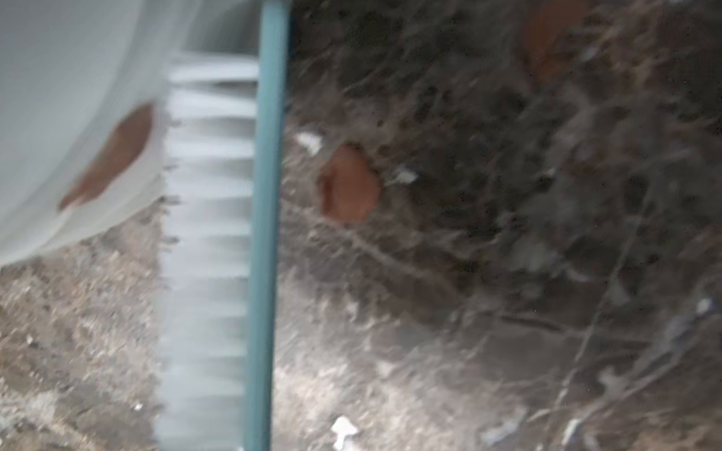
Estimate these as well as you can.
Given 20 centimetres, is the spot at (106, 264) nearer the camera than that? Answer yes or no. yes
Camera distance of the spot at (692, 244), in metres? 0.147 metres
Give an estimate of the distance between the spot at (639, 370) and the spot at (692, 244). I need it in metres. 0.034 metres
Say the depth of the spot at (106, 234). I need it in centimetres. 15.3 centimetres
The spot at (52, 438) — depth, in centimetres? 16.6 centimetres
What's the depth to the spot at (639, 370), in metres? 0.152 metres
